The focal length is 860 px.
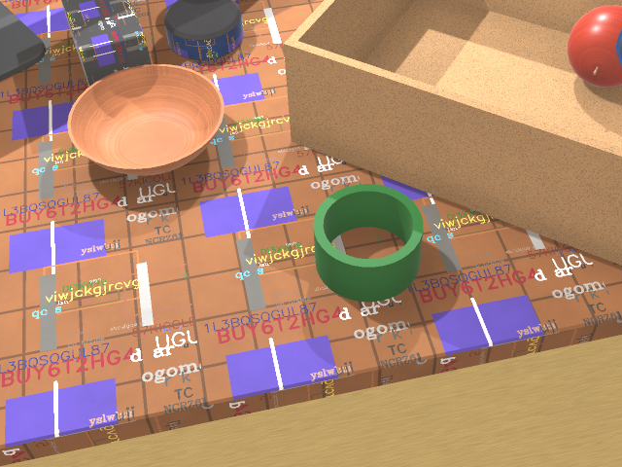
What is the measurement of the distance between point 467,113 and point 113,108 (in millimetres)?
371

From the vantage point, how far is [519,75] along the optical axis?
91.0cm

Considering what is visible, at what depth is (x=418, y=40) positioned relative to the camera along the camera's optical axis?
95.5 cm

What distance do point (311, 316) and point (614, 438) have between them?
3.275ft

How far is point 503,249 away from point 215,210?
26.7 cm

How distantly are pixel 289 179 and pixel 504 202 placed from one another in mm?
206

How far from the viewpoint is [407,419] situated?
5.092 ft

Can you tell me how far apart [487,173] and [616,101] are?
220 mm

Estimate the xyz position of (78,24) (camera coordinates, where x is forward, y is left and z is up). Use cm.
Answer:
(87.9, 23.6, 21.1)

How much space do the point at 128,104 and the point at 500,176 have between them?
15.22 inches

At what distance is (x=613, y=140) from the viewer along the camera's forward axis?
84.1 cm

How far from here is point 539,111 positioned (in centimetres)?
87.2

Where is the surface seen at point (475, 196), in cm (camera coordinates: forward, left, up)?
(77.9, -15.0, 3.4)

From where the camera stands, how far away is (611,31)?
83.1cm

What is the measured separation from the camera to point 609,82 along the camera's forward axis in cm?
85.9

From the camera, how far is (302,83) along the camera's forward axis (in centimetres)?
79.4

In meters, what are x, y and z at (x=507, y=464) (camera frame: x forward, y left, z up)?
(1.488, -0.343, -0.402)

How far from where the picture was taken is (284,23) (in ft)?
3.243
